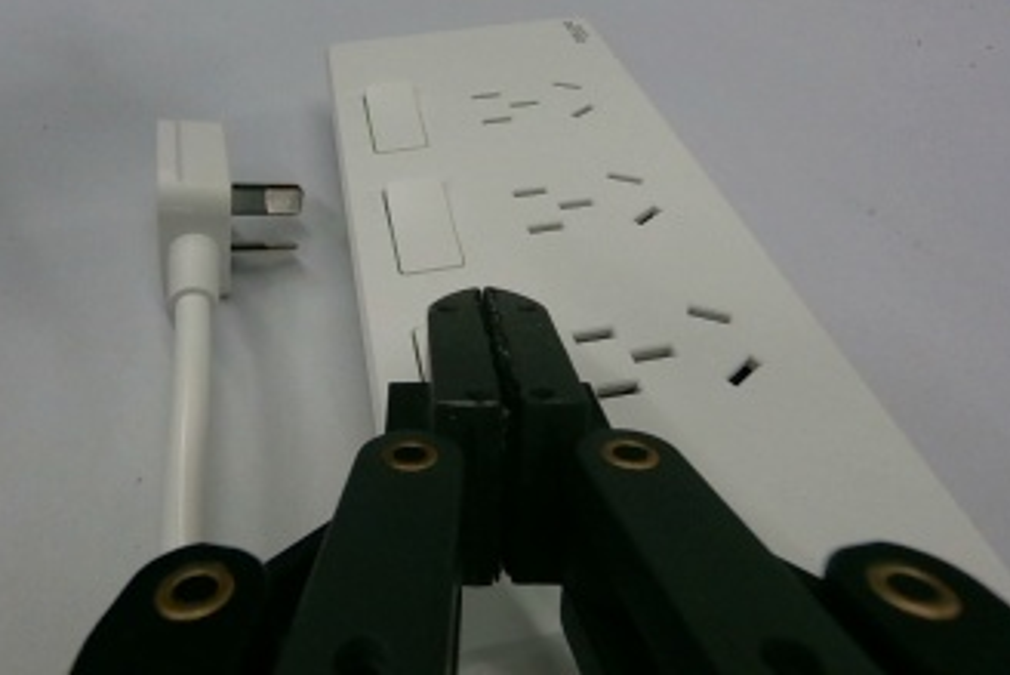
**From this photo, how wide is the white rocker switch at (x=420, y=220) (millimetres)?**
Roughly 13 millimetres.

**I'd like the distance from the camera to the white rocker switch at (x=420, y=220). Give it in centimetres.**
It's roughly 15 centimetres from the lens.

